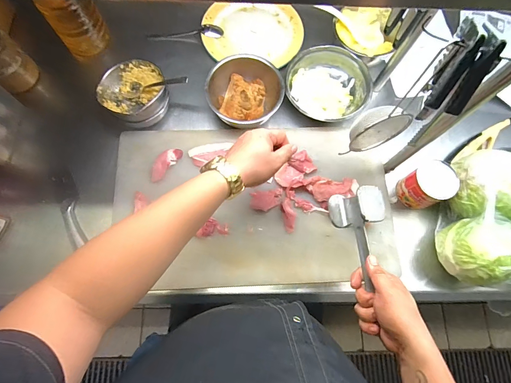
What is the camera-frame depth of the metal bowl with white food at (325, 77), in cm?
70.5
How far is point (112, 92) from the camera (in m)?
0.64
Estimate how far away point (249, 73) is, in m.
0.65
